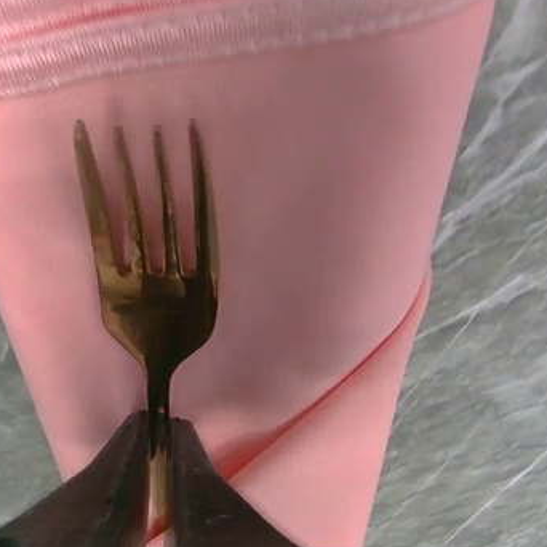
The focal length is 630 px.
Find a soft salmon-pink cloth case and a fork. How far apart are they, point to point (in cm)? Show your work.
Soft salmon-pink cloth case: pixel (323, 77), depth ≈ 11.1 cm
Fork: pixel (160, 304), depth ≈ 12.8 cm
Gap in the image plane ≈ 4.9 cm
Depth gap = 12.8 - 11.1 = 1.7 cm
Distance = sqrt(gap in the image plane^2 + depth gap^2) = sqrt(4.9^2 + 1.7^2) = 5.2 cm
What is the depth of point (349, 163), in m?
0.12
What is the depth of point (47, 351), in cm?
13.7
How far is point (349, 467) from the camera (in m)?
0.19
